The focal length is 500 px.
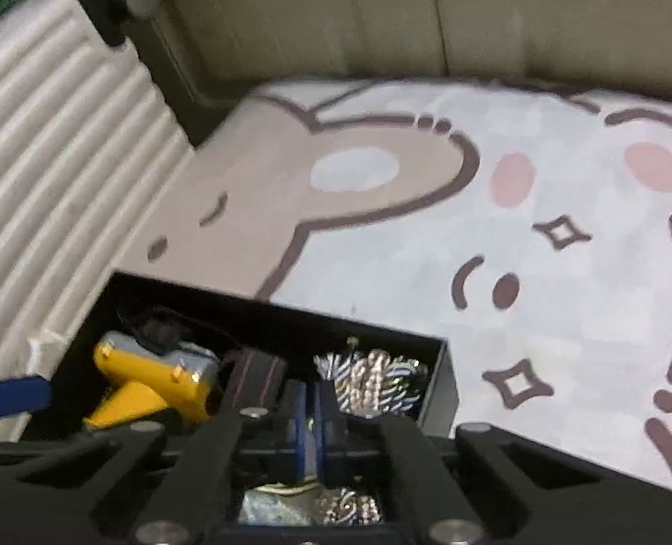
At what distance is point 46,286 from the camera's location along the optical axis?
33.1 centimetres

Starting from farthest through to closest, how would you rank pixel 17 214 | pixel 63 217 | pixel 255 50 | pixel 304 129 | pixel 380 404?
pixel 255 50, pixel 304 129, pixel 63 217, pixel 17 214, pixel 380 404

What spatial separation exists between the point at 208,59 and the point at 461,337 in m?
0.389

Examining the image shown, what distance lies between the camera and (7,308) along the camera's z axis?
301 millimetres

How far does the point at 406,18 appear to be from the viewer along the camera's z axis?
0.372 m

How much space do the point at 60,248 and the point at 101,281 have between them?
0.163 feet

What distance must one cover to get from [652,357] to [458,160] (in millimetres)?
185

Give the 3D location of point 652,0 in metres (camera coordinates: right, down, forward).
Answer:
(0.231, -0.194, 0.268)

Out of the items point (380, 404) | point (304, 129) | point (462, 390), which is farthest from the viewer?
point (304, 129)

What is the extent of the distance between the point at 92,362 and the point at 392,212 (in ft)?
0.689

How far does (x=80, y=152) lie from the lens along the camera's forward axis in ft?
1.100

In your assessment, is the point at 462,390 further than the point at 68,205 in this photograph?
No

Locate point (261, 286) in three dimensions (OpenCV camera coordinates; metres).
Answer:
(-0.049, 0.009, 0.324)

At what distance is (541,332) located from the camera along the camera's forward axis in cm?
25.1

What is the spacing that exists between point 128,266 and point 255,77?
23.3cm

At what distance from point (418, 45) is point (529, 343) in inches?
10.63

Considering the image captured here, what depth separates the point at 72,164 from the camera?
1.088ft

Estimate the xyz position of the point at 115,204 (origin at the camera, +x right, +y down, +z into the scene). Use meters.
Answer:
(-0.179, -0.056, 0.378)

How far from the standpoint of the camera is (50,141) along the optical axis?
30.9 centimetres

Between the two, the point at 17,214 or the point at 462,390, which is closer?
the point at 462,390

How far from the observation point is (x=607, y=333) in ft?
0.786

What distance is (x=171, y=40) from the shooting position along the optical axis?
46.8 cm

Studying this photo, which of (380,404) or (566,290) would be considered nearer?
(380,404)
